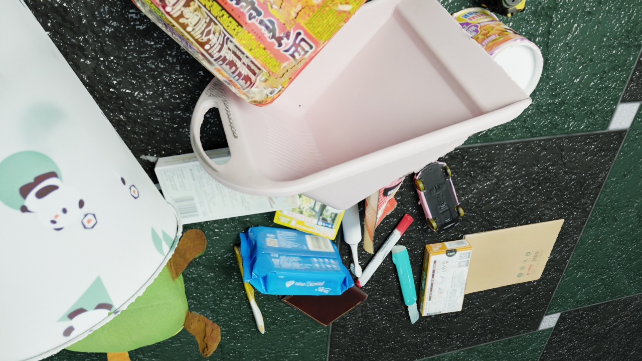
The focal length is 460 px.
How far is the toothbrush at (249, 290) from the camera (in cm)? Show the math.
Edge pixels: (234, 246), (263, 333)
Actual size across the view ≈ 13.9 cm
Apparent size = √((263 − 234)² + (333 − 246)²) = 92 px
Distance = focal length × actual size ÷ apparent size = 460 × 13.9 ÷ 92 = 69.5 cm
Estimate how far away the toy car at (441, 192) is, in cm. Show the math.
Edge pixels: (428, 164), (449, 229)
Actual size across the view ≈ 10.2 cm
Apparent size = √((449 − 428)² + (229 − 164)²) = 68 px
Distance = focal length × actual size ÷ apparent size = 460 × 10.2 ÷ 68 = 69.0 cm
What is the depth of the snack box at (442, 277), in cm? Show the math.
Edge pixels: (448, 241), (439, 314)
Actual size across the view ≈ 12.8 cm
Apparent size = √((448 − 439)² + (314 − 241)²) = 74 px
Distance = focal length × actual size ÷ apparent size = 460 × 12.8 ÷ 74 = 79.6 cm
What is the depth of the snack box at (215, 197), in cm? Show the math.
Edge pixels: (179, 213), (298, 195)
Actual size across the view ≈ 14.4 cm
Apparent size = √((298 − 179)² + (213 − 195)²) = 120 px
Distance = focal length × actual size ÷ apparent size = 460 × 14.4 ÷ 120 = 55.2 cm
